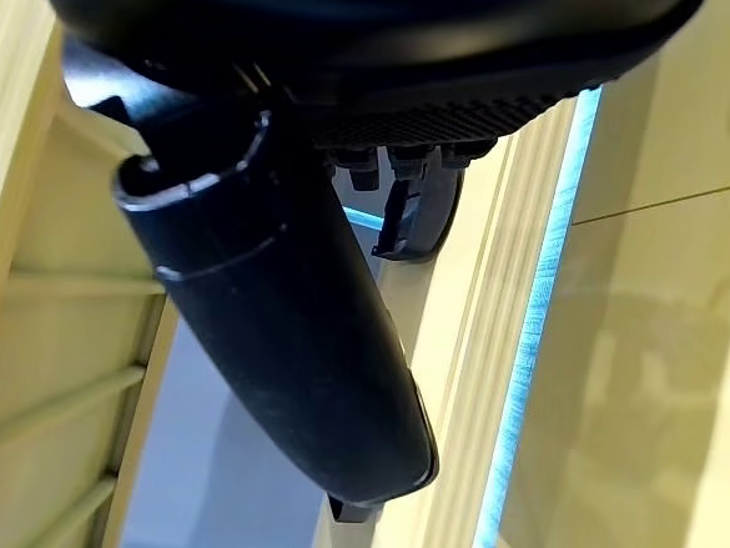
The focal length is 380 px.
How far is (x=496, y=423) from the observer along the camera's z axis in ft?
0.859

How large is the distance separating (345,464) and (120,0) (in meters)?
0.080

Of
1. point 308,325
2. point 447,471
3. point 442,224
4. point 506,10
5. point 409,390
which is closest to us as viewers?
point 506,10

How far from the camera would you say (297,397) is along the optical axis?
2.64 inches

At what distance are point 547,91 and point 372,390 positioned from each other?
0.184 feet

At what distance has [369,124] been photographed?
61mm

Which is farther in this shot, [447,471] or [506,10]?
[447,471]

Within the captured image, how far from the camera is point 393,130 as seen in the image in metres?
0.064

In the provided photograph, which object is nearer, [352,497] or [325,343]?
[325,343]

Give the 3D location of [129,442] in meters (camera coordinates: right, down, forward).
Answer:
(-0.284, 0.203, 0.454)

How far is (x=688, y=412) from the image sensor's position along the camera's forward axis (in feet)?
1.282

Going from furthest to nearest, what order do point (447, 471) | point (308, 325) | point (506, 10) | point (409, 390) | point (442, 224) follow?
point (442, 224) → point (447, 471) → point (409, 390) → point (308, 325) → point (506, 10)

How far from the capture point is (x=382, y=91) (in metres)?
0.049

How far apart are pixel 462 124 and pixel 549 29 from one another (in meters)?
0.020

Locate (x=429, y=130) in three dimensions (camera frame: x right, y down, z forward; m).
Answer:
(0.011, -0.025, 0.065)

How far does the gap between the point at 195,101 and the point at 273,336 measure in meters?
0.035

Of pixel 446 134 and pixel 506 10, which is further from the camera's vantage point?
pixel 446 134

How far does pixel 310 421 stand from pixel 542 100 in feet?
0.213

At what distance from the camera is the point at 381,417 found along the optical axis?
0.074 metres

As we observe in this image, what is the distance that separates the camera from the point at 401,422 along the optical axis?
78mm

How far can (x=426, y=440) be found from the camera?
0.294 feet

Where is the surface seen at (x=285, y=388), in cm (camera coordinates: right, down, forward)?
(-1.4, 2.0, 6.6)

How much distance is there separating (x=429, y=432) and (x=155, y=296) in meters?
0.455
